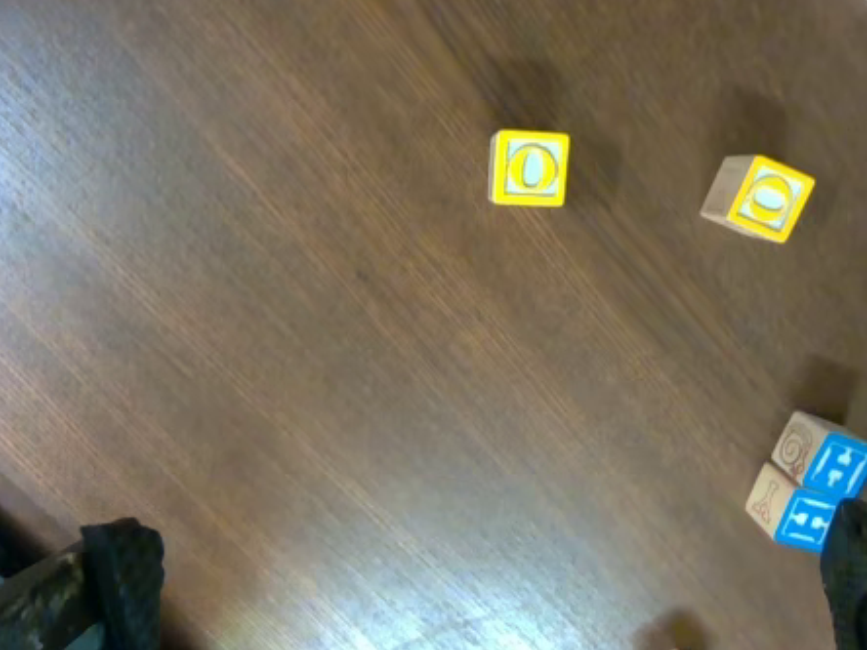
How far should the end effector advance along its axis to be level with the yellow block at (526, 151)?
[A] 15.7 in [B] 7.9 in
B
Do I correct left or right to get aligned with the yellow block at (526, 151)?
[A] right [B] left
A
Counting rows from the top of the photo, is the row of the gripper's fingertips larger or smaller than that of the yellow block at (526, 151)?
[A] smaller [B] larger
B
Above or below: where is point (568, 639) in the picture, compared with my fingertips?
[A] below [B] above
A
